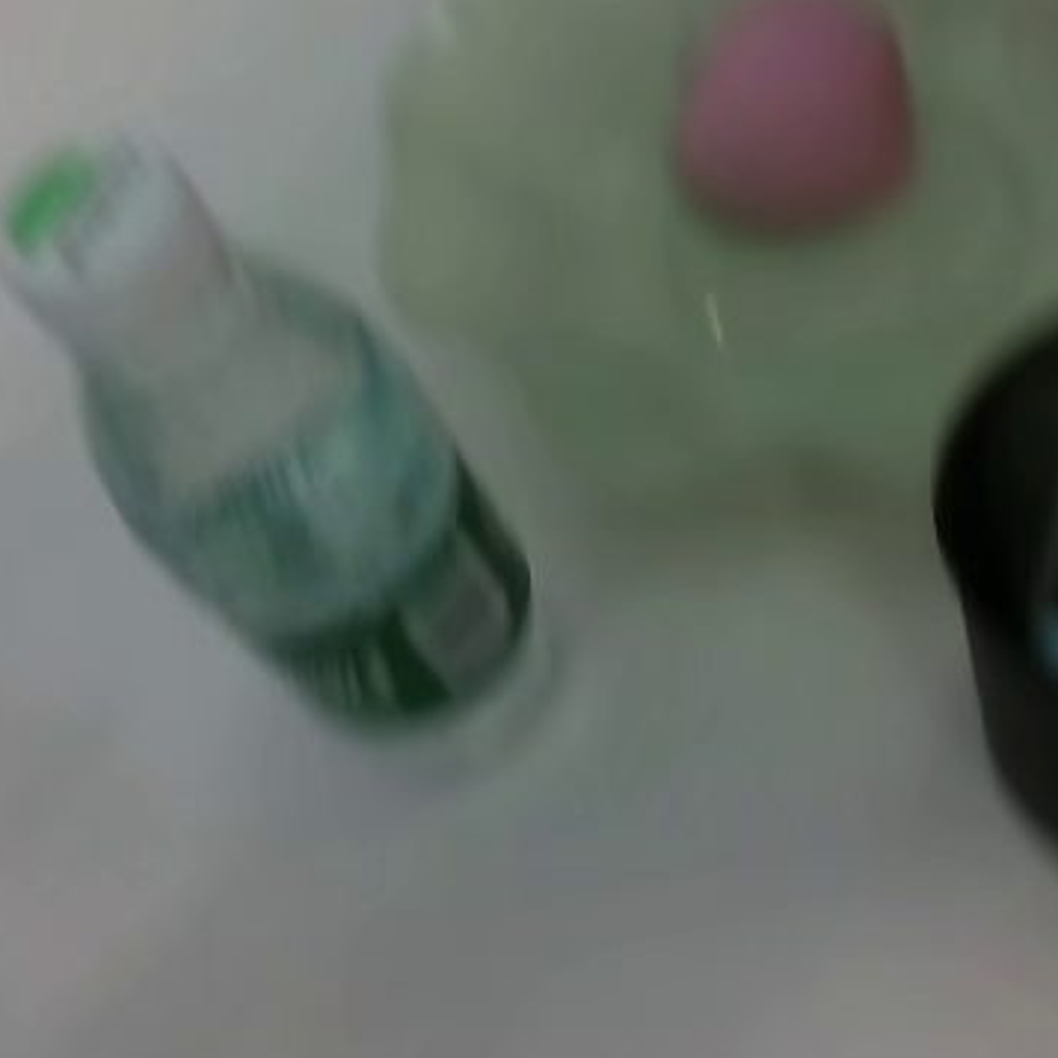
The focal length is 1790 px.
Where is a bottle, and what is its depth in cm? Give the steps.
Location: (271, 454)
Opposite edges: (155, 559), (383, 347)
Apparent span = sqrt((383 - 155)**2 + (559 - 347)**2) = 311 px
Real span ~ 5.8 cm
Distance from the camera = focal length * real span / apparent span = 1790 * 5.8 / 311 = 33.4 cm
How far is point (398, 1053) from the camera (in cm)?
37.0
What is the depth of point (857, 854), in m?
0.368
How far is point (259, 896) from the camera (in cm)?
39.7
